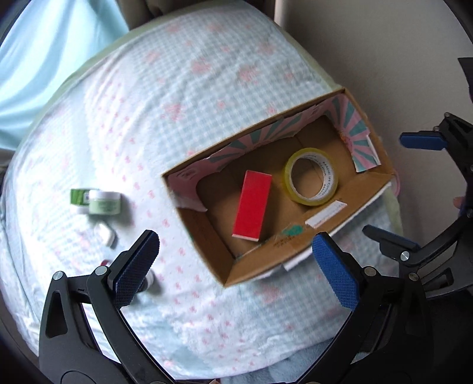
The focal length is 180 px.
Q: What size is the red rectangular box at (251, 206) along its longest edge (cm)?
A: Maybe 10.5 centimetres.
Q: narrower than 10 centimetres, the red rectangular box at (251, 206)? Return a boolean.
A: true
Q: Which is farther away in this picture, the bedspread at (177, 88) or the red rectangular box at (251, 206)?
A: The bedspread is further away.
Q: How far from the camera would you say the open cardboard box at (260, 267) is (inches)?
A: 8.5 inches, roughly.
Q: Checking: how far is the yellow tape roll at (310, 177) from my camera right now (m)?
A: The yellow tape roll at (310, 177) sits about 0.317 metres away.
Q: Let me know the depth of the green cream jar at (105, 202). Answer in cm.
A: I'd say 27.0 centimetres.
